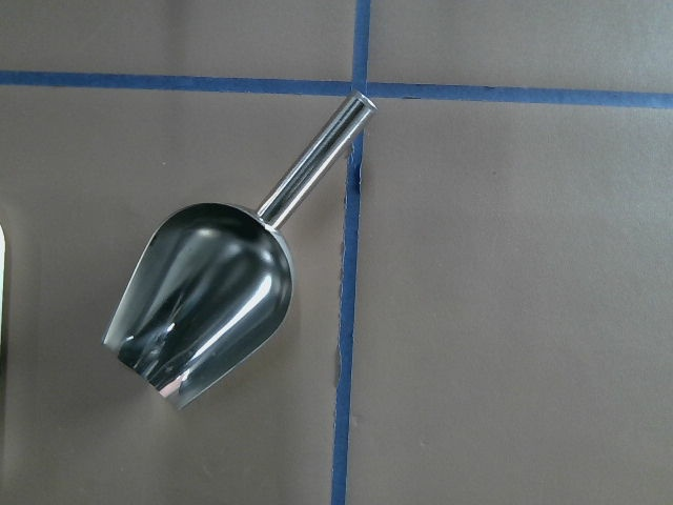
Pixel (x=467, y=56) has a depth from the camera of 33.1 centimetres.
Straight-line distance, the metal scoop at (x=205, y=300) to pixel (x=205, y=24): 19.0 centimetres.
Pixel (x=56, y=239) lies at a distance from pixel (x=111, y=316) of about 6.7 centimetres.
In this image, the depth of the metal scoop at (x=205, y=300) is roughly 31.3 centimetres.
The distance from the camera to pixel (x=205, y=24) comes out to 33.7 centimetres.
The camera is separated from pixel (x=111, y=316) by 34.3 centimetres.
Taking depth into account, pixel (x=467, y=56) and pixel (x=98, y=352) are 33.0 centimetres apart.
